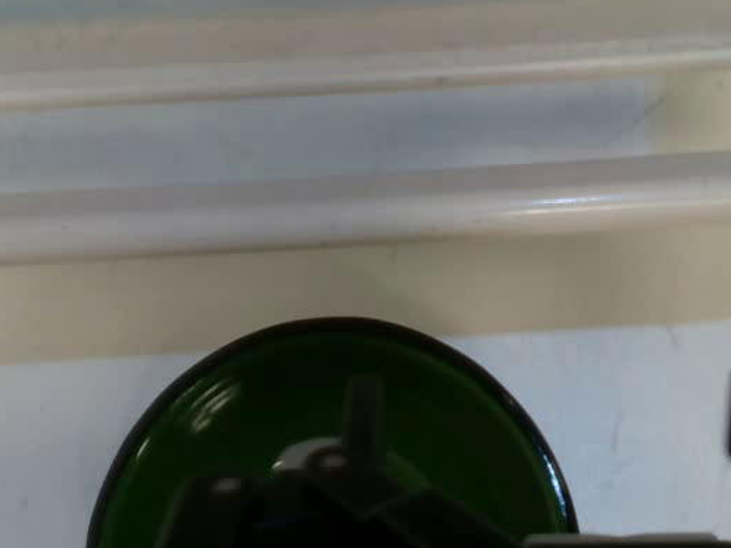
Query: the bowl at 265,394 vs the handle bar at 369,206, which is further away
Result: the bowl
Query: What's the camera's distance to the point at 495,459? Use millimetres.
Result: 291 millimetres
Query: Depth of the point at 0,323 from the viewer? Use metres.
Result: 0.353 metres
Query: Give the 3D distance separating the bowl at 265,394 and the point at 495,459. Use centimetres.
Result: 8.1 centimetres
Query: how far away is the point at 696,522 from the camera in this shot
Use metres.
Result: 0.315 metres
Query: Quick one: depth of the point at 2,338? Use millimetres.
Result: 352 millimetres
